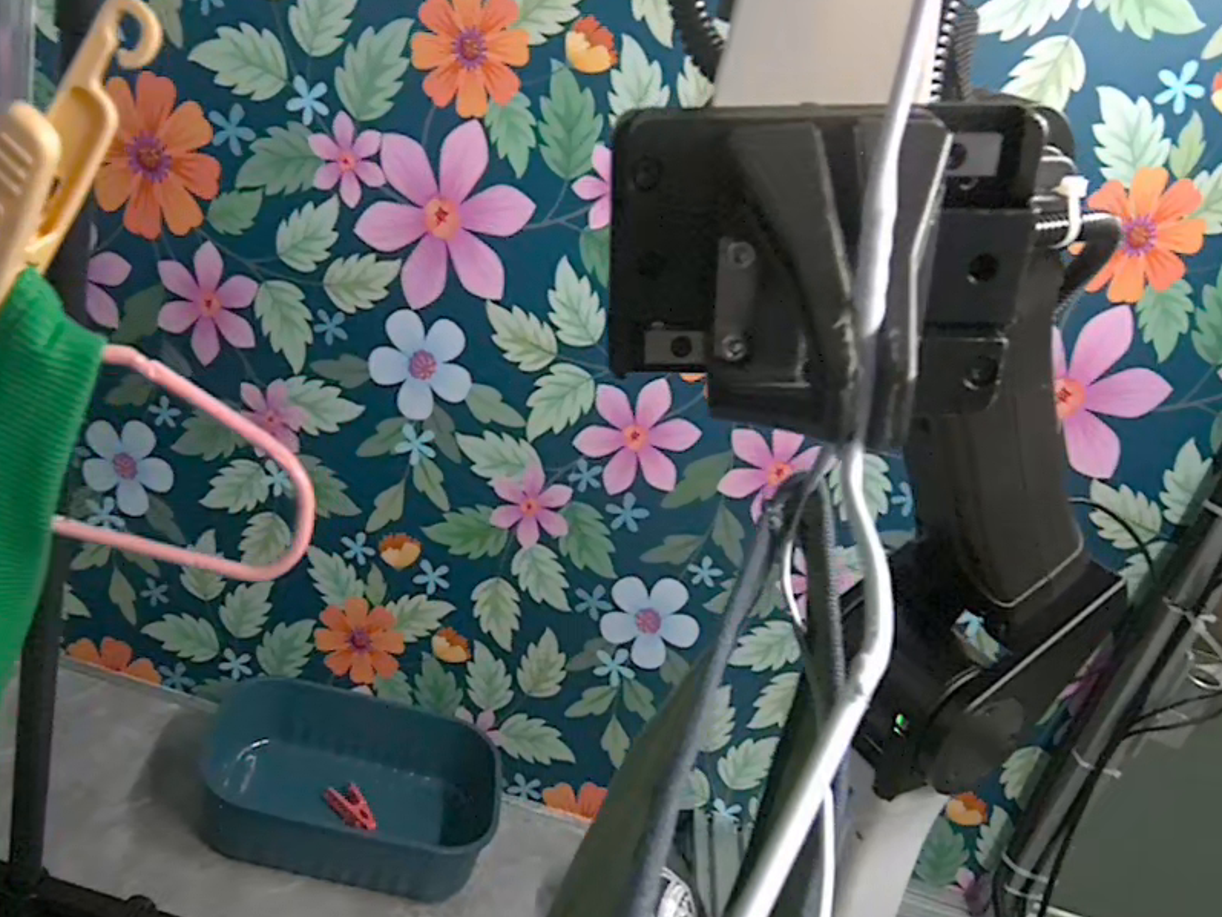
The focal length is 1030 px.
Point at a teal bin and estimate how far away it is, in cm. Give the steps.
Location: (299, 739)
Endpoints: (206, 755), (496, 822)
Apparent span = √((496 − 206)² + (822 − 755)²) = 298 px
Real span ≈ 26.0 cm
Depth = focal length × real span / apparent span = 1030 × 26.0 / 298 = 89.9 cm
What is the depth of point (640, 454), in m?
0.906
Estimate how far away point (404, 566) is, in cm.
98.5
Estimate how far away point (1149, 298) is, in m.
0.791
